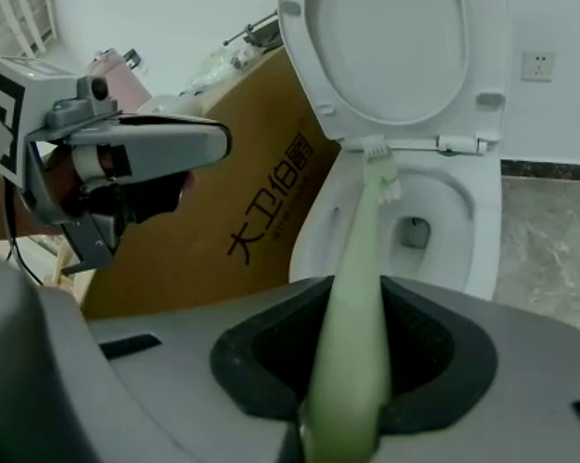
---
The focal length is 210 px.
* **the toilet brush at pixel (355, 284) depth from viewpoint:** 0.091 meters
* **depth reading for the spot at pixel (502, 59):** 0.115 meters
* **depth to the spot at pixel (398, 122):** 0.303 meters
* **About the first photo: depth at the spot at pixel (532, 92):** 0.219 meters
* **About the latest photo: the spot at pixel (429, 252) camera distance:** 0.429 meters
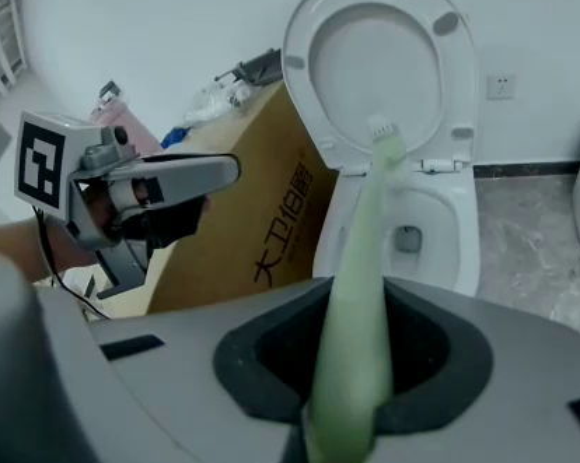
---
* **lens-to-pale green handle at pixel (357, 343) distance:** 0.080 meters
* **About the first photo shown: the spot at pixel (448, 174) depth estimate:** 0.303 meters
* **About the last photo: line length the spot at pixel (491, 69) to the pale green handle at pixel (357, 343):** 0.693 meters
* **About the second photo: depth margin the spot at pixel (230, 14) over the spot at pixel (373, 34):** 0.228 meters
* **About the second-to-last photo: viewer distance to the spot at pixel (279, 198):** 0.528 meters
